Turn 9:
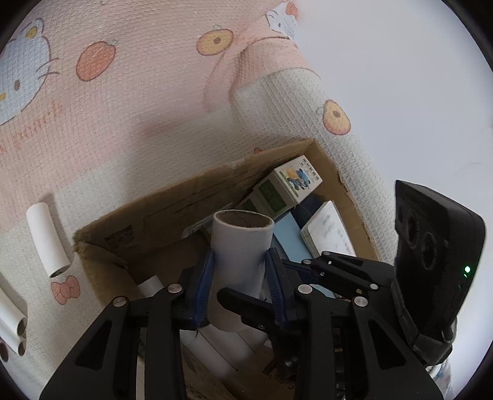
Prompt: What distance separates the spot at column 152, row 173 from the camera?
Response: About 0.294 m

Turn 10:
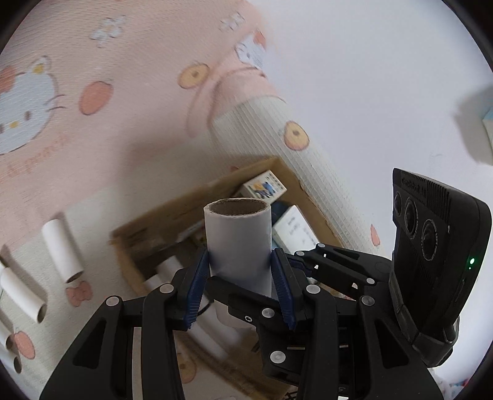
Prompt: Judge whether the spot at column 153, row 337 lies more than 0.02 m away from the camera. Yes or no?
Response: Yes

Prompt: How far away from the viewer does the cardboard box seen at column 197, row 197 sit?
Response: About 0.203 m

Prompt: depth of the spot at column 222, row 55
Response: About 0.303 m

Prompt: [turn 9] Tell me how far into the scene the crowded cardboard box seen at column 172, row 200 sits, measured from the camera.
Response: About 0.120 m

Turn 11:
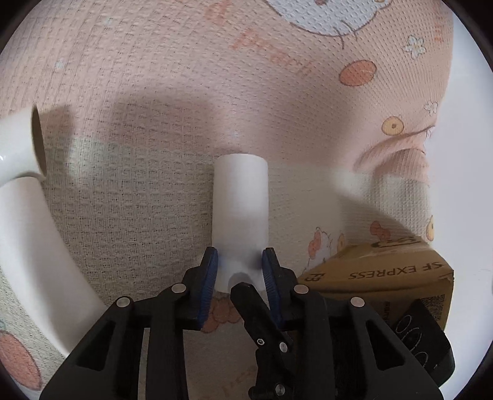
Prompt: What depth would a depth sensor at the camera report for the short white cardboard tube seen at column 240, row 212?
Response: About 0.124 m

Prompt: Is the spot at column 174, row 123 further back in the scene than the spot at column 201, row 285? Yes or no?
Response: Yes

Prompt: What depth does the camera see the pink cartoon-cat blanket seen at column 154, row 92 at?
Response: About 0.110 m

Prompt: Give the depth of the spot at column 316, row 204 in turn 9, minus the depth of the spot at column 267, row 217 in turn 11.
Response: 0.117 m

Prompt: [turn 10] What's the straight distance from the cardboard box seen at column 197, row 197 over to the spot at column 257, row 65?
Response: About 0.345 m

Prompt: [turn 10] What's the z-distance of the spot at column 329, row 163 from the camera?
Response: About 0.324 m

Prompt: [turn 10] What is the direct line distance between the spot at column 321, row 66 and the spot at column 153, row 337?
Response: About 0.482 m

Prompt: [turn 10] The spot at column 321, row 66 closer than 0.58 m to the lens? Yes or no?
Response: Yes

